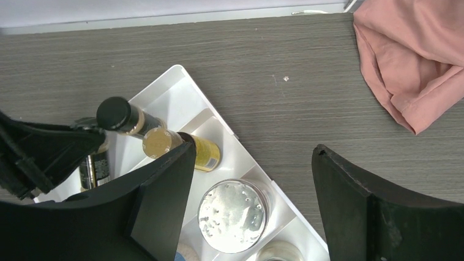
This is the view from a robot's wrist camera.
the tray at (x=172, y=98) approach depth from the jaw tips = 200 mm
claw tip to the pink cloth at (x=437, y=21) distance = 305 mm
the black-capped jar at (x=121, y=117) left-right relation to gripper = Left
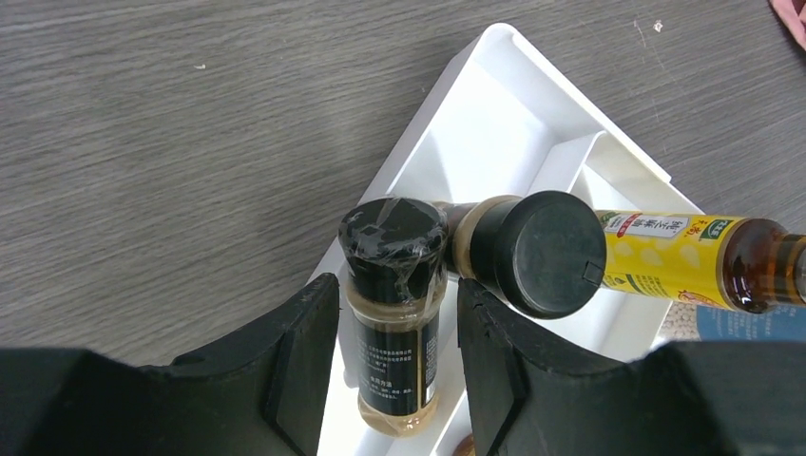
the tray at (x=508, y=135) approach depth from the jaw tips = 111 mm
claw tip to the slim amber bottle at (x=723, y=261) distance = 123 mm
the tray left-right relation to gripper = Right
